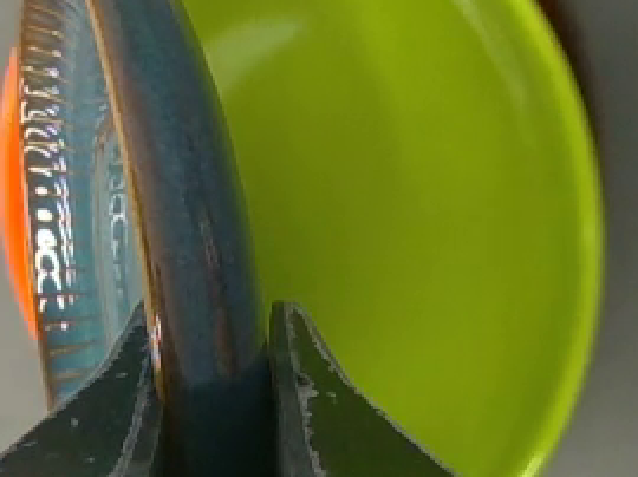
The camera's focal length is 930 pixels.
pixel <223, 60> vs pixel <159, 69> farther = pixel <223, 60>
pixel <523, 369>/pixel <76, 376> closer to camera = pixel <523, 369>
pixel <577, 8> distance to camera (cm) = 18.6
pixel <159, 69> to pixel <419, 1> straight line (cm) = 7.6
distance pixel <223, 60> to pixel <369, 331> (cm) = 6.7
